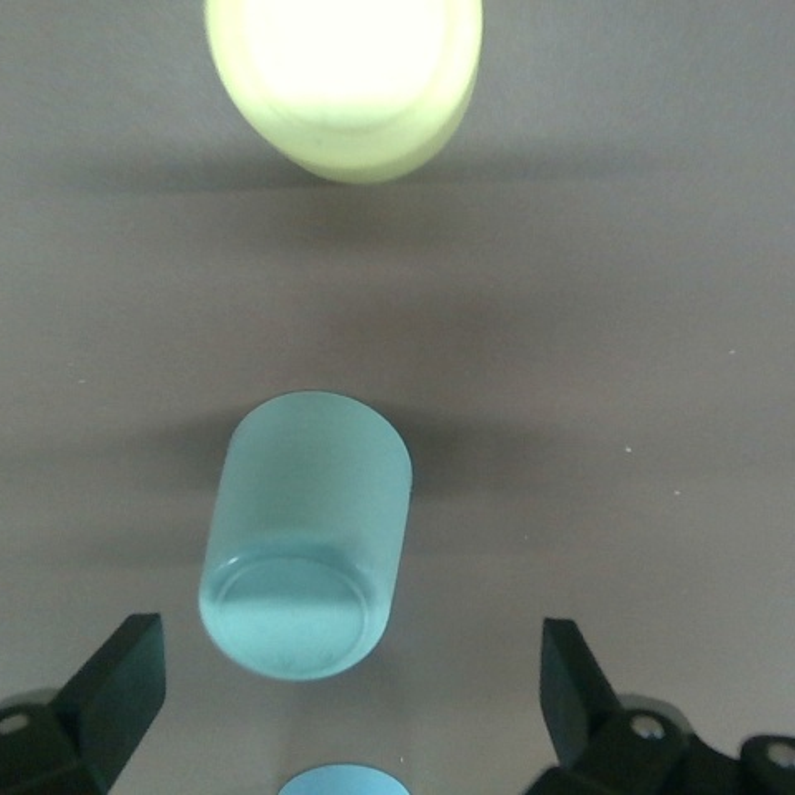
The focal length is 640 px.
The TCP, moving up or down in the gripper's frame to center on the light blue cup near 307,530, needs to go 0.021 metres up.
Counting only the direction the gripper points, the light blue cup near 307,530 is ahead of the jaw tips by 0.019 metres.
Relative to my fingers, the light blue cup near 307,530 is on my left.
